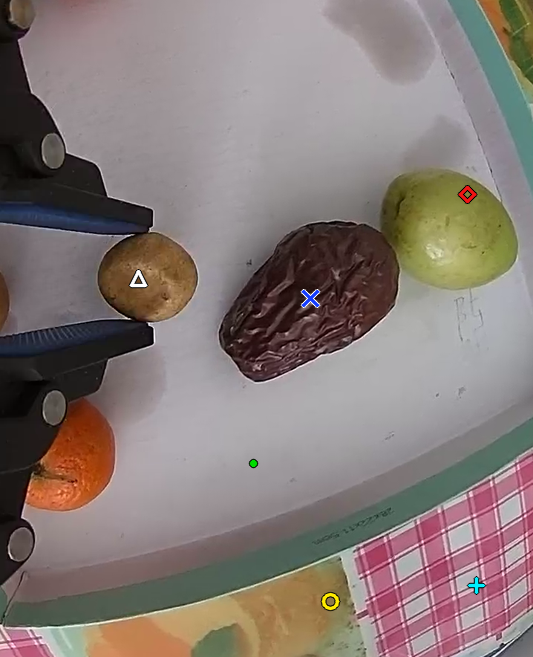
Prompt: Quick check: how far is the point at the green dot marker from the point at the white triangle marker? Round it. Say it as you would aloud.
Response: three inches

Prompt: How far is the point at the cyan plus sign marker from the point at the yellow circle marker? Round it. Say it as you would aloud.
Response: three inches

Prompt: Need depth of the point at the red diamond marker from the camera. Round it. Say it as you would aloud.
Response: five inches

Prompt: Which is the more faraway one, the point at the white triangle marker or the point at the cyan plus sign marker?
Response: the point at the cyan plus sign marker

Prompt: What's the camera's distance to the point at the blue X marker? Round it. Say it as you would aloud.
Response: five inches

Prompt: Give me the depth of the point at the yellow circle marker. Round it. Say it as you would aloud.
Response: six inches

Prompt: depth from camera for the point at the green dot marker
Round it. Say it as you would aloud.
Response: six inches

